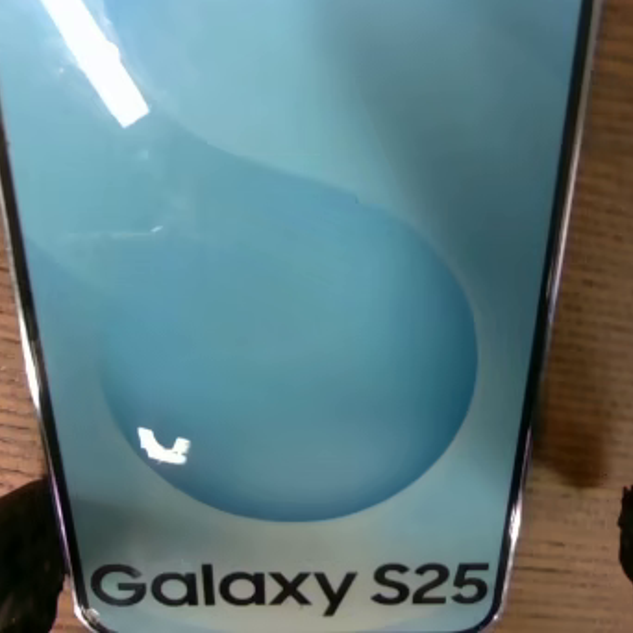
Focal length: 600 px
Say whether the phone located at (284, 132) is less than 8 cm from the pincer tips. Yes.
